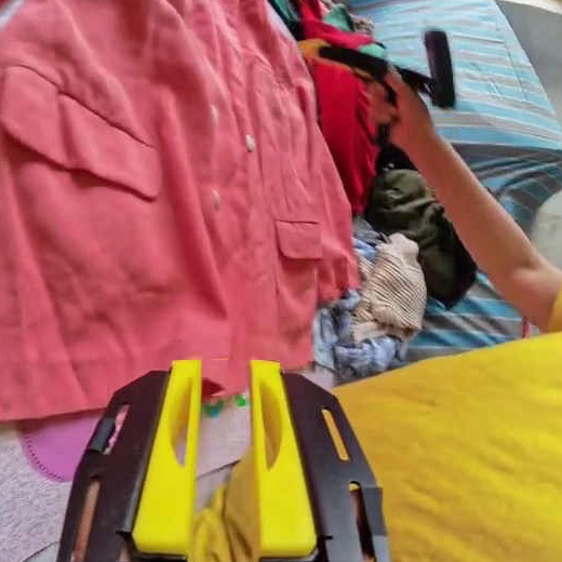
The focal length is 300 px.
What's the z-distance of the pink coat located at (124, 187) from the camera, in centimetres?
About 23.7 centimetres
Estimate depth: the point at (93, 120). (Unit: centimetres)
About 21.4 centimetres
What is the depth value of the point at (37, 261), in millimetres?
About 163 millimetres
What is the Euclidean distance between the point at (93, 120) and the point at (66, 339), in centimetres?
About 18.6 centimetres
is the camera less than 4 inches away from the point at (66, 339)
No
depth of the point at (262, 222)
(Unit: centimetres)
About 43.1 centimetres
